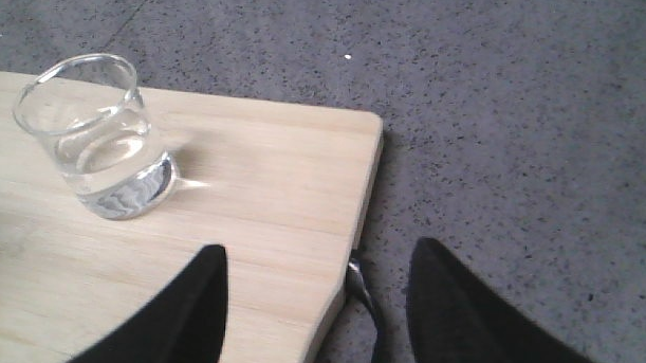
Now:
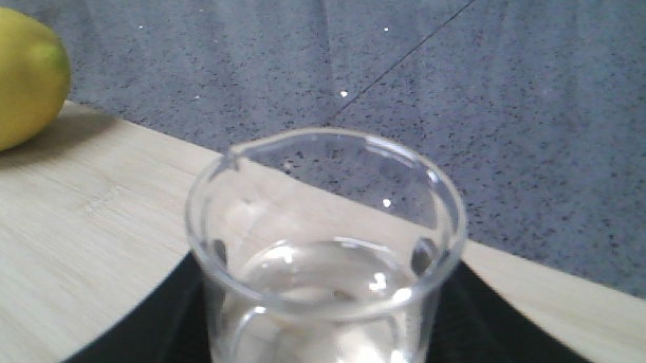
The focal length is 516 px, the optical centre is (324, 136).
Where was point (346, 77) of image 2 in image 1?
[122, 0]
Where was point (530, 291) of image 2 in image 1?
[227, 110]
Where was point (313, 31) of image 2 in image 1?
out of view
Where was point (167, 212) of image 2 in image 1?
[7, 119]
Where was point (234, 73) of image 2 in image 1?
[26, 9]
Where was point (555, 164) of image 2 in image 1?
[261, 41]
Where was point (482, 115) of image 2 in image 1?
[220, 16]
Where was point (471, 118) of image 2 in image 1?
[213, 18]
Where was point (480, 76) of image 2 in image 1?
out of view
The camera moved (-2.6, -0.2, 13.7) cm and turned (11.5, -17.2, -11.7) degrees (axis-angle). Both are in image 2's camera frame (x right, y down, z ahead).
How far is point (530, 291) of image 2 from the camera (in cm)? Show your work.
Same point in image 1: (227, 110)
Lens distortion: small
Corrected for the turn = (227, 110) rotated by (-11.5, 17.2, 11.7) degrees = (379, 211)
Disparity in x = 379 - 530 = -151 px
Pixels from centre = 379 - 324 = 55 px
Depth = (focal length * move right - pixels from centre * move ahead) / disparity = (516 * (-2.6) - 55 * 13.7) / (-151) = (-1341.6 - 753.5) / (-151) = -2095.1 / (-151) = 13.9 cm
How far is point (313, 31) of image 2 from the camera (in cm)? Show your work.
Same point in image 1: out of view, so can't triangulate
Estimated depth: about 39.1 cm
